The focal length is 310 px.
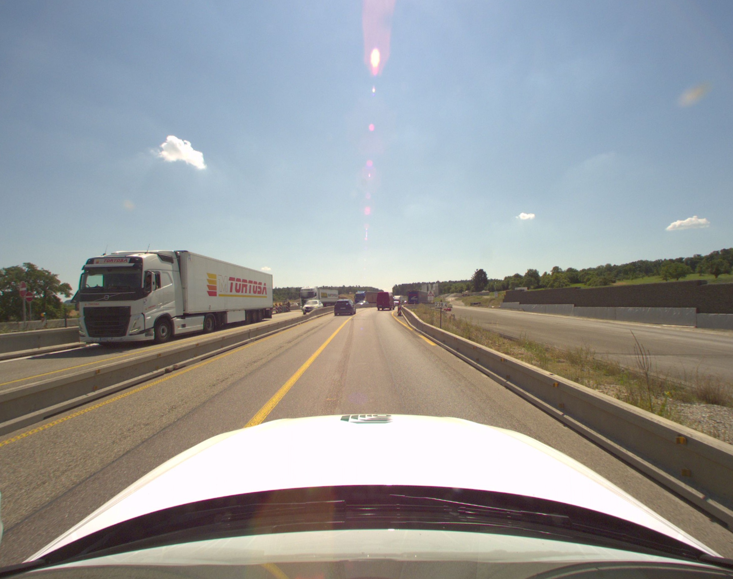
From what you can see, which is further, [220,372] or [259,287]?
[259,287]

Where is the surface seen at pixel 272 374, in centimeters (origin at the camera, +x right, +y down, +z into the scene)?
(-194, 173, 629)

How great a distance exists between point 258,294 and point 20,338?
14.2 m

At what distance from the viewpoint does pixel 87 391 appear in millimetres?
4858

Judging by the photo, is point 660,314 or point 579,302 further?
point 579,302

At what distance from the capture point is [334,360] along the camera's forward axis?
300 inches

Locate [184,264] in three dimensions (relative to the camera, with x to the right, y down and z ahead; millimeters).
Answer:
(-8502, -1150, 14280)

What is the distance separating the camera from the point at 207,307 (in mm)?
16102

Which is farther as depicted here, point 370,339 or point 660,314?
point 660,314

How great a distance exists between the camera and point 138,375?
19.6 feet

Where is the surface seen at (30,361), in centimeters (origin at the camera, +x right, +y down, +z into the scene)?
(-1006, 214, 903)

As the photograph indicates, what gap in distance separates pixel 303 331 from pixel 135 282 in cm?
778

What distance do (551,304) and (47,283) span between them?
9224 cm

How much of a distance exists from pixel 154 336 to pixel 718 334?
4169 cm

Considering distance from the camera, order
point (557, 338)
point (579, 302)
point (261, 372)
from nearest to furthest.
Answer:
point (261, 372)
point (557, 338)
point (579, 302)

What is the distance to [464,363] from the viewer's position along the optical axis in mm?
7248

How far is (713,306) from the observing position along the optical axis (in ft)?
107

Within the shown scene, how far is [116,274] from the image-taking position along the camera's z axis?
12235mm

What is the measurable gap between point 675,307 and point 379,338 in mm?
43107

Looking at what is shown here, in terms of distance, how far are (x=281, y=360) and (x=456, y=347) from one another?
471cm

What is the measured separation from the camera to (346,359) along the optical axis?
7.81 m

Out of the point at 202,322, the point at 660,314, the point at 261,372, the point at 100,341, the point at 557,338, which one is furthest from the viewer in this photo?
the point at 660,314

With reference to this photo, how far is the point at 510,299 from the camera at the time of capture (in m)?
80.2
